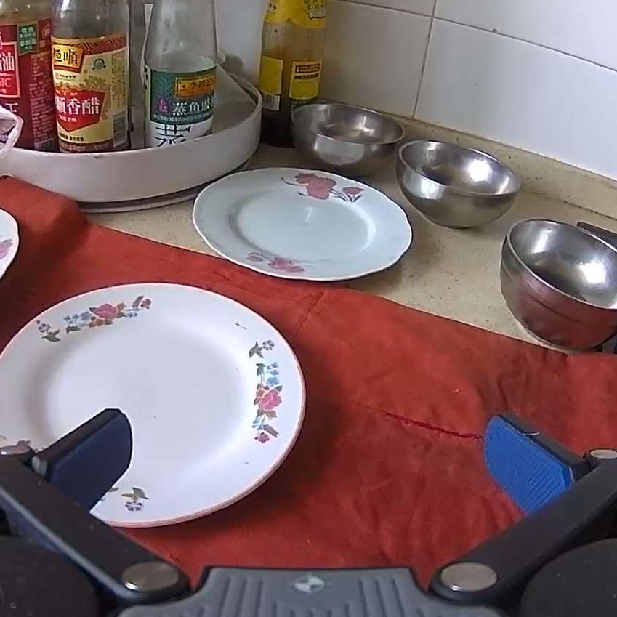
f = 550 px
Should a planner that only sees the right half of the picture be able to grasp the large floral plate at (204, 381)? no
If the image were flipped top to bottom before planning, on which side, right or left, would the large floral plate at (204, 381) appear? left
